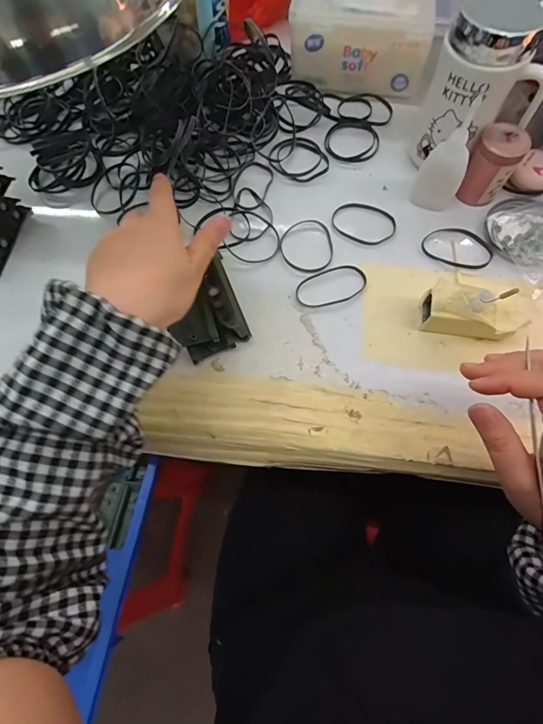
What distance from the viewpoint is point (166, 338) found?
221mm

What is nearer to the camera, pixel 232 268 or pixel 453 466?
pixel 453 466

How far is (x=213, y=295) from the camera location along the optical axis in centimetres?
32.6

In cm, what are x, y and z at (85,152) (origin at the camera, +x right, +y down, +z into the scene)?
(-22.0, -24.7, 43.2)

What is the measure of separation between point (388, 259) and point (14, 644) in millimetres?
410

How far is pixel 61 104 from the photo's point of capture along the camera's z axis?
45.5 centimetres

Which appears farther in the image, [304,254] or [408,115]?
[408,115]

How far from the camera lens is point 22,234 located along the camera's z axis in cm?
41.4

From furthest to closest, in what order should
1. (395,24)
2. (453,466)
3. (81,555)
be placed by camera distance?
1. (395,24)
2. (453,466)
3. (81,555)

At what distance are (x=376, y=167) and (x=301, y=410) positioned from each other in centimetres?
30.0

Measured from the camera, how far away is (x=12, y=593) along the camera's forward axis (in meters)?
0.205

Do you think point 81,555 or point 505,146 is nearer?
point 81,555

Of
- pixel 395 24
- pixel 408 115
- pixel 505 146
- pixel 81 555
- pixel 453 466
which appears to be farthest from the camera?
pixel 408 115

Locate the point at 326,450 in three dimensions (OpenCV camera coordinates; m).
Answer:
(0.048, 0.078, 0.321)

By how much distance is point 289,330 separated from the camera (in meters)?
0.360

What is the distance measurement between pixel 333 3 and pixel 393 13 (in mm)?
65

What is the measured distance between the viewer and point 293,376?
34.3cm

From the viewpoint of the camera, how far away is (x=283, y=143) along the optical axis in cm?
43.3

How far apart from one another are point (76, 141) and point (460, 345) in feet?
1.613

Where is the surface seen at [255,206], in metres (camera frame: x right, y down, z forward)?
(-0.017, -0.174, 0.409)

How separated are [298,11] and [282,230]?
239mm

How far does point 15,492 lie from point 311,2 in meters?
0.538

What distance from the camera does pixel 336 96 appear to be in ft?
1.524
